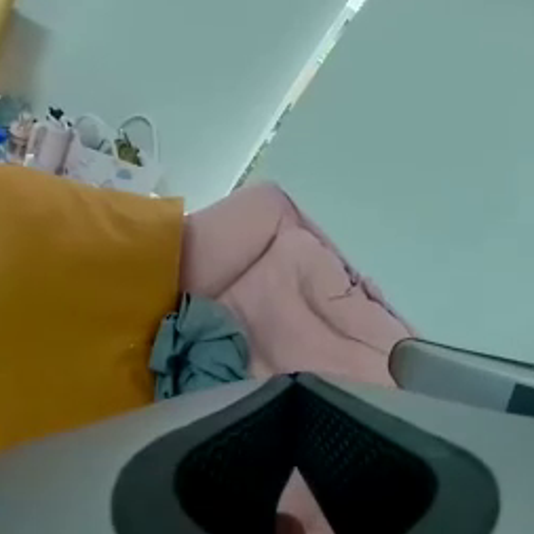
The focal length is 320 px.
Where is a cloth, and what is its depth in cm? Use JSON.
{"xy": [199, 351], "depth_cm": 45.6}
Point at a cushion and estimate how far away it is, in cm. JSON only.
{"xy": [39, 304], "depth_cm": 31.2}
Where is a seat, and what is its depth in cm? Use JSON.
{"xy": [292, 267], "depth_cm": 59.3}
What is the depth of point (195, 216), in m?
0.613
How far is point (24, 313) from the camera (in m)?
0.297
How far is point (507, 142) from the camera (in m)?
0.873
